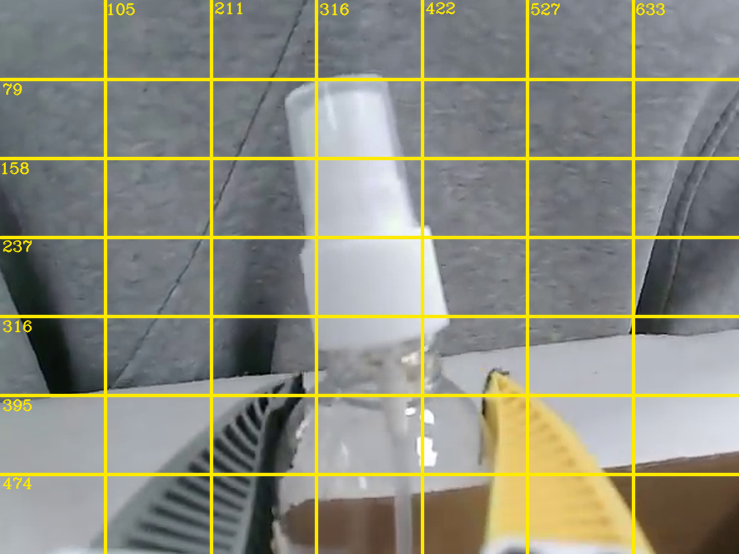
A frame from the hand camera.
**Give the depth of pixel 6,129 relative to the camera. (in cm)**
about 23.9cm

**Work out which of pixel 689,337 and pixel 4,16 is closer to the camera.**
pixel 4,16

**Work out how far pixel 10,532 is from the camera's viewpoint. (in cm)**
about 21.3cm

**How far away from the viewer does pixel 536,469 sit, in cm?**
about 9.2cm

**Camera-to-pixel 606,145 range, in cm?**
about 28.3cm

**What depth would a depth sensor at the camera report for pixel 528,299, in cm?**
about 32.5cm

